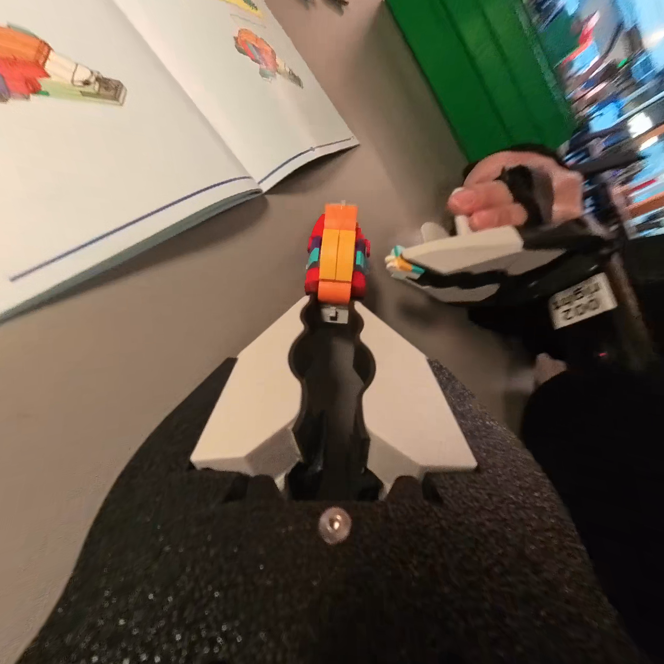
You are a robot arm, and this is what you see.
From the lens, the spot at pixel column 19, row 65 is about 9 centimetres away.
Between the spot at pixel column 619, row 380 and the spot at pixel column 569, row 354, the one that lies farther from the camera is the spot at pixel column 569, row 354.
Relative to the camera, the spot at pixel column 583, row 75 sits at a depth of 352 centimetres.
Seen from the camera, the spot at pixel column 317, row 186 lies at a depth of 19 centimetres.
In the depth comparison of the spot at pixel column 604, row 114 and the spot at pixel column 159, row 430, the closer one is the spot at pixel column 159, row 430.
